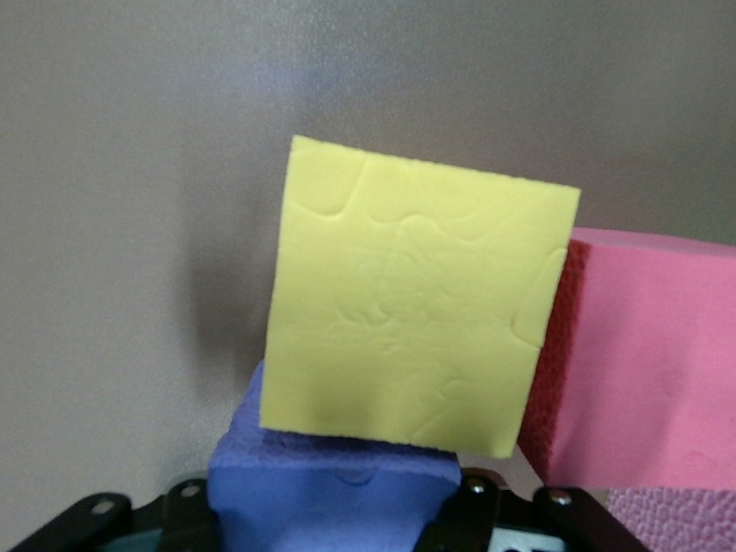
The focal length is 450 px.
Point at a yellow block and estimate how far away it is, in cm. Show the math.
Location: (418, 267)
Opposite edges: (385, 440), (436, 164)
Span in pixels = √((436 − 385)² + (440 − 164)²) = 281 px
Real span ≈ 5.6 cm
Depth = focal length × real span ÷ span in pixels = 450 × 5.6 ÷ 281 = 9.0 cm
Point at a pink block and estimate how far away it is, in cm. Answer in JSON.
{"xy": [633, 407], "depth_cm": 10.2}
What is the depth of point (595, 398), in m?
0.10
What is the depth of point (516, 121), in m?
0.14
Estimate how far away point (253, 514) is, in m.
0.09
